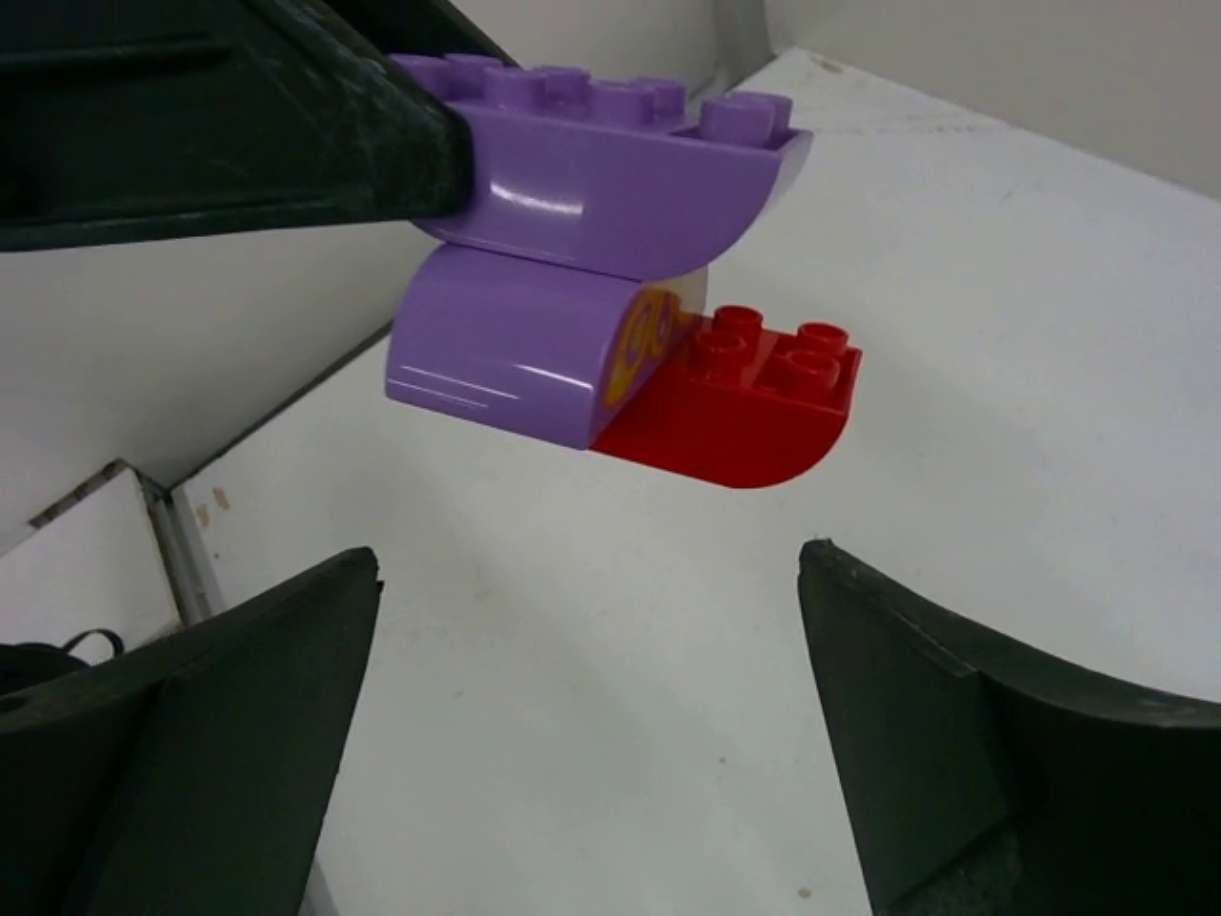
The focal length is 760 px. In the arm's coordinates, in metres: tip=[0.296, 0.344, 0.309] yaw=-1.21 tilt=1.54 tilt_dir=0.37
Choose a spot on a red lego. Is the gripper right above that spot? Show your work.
Red lego: pixel (760, 395)
Going straight down, the gripper lands at: (587, 561)
Offset right in the picture ~ 0.039 m
Offset up in the picture ~ 0.006 m
Picture right, in the arm's axes = (cos(yaw), sin(yaw)) = (cos(-1.21), sin(-1.21)) = (0.353, -0.936)
Picture up, in the arm's axes = (-sin(yaw), cos(yaw)) = (0.936, 0.353)
Move = offset right * picture right + offset up * picture up = 0.039 * (0.353, -0.936) + 0.006 * (0.936, 0.353) = (0.019, -0.034) m
Goal = tip + move = (0.296, 0.344) + (0.019, -0.034) = (0.315, 0.310) m
Distance to move = sqrt(0.019**2 + (-0.034)**2) = 0.039 m
Lined up (within 0.02 m)? 0.039 >= 0.02, so no
